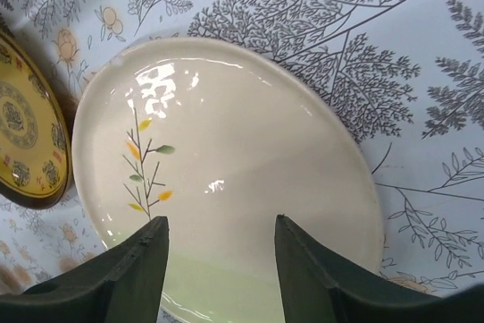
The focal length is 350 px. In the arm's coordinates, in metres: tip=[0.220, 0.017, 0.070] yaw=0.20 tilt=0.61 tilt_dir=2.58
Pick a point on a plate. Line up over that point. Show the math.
Plate: at (195, 132)
Spot straight below the gripper: (270, 170)
Error right in the image ≈ -0.045 m
Error up in the image ≈ 0.015 m
Image right, in the arm's axes = (cos(yaw), sin(yaw)) = (cos(0.20), sin(0.20)) = (0.980, 0.199)
Image up, in the arm's axes = (-sin(yaw), cos(yaw)) = (-0.199, 0.980)
Move = error right · image right + error up · image up = -0.045 · (0.980, 0.199) + 0.015 · (-0.199, 0.980) = (-0.047, 0.006) m
Target = tip + move = (0.220, 0.017) + (-0.047, 0.006) = (0.173, 0.023) m
Distance to move = √((-0.047)² + 0.006²) = 0.047 m
Already lined up (within 0.02 m)? 0.047 ≥ 0.02, so no
